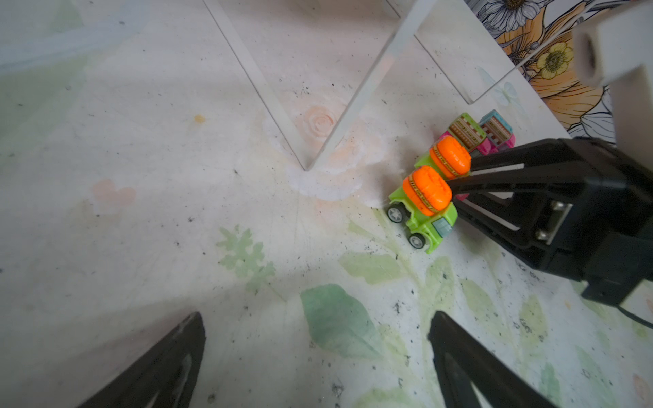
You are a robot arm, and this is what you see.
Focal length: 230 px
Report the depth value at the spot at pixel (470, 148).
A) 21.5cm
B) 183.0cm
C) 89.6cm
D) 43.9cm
A
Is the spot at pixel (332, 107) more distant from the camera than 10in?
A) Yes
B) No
B
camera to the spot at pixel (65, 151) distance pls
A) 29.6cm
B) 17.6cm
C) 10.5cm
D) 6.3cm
C
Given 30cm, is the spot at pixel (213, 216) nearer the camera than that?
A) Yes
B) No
A
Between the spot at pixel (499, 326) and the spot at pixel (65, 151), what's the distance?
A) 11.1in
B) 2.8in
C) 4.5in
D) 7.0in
A
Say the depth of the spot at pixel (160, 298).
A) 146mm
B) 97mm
B
